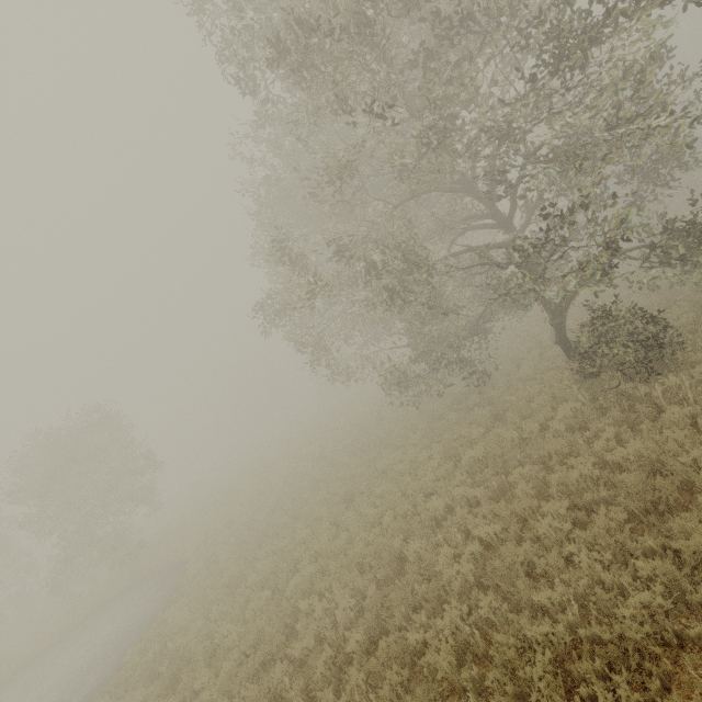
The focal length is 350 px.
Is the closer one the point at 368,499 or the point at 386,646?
the point at 386,646

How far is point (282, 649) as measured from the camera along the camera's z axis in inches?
318

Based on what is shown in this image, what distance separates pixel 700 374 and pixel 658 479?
422 centimetres

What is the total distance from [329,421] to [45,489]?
67.2 feet

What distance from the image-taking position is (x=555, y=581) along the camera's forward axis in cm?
564

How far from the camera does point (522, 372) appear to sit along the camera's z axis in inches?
586

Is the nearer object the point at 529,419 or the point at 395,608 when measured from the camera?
the point at 395,608

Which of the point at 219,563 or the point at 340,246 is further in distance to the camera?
the point at 219,563

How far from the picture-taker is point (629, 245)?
29.4 meters

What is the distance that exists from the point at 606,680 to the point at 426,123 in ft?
33.4

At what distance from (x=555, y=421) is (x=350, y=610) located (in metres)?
7.04

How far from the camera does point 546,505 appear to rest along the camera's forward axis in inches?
278

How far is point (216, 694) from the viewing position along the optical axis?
774cm

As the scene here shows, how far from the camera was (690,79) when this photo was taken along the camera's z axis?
32.1 feet

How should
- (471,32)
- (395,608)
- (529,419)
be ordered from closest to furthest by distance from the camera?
(395,608) → (471,32) → (529,419)

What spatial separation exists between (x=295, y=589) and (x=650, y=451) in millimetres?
9284

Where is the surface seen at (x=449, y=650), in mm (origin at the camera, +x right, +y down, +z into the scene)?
(1638, 5005, 5855)

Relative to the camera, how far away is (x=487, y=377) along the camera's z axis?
16.8m

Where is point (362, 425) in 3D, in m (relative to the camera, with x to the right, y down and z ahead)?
(0.77, 4.93, 23.36)

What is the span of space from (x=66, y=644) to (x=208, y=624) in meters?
14.8

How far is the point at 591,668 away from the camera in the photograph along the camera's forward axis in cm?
440

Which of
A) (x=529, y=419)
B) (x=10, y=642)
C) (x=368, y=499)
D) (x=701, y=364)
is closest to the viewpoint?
(x=701, y=364)

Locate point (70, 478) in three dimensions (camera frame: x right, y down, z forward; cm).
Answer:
(-1699, 775, 2128)
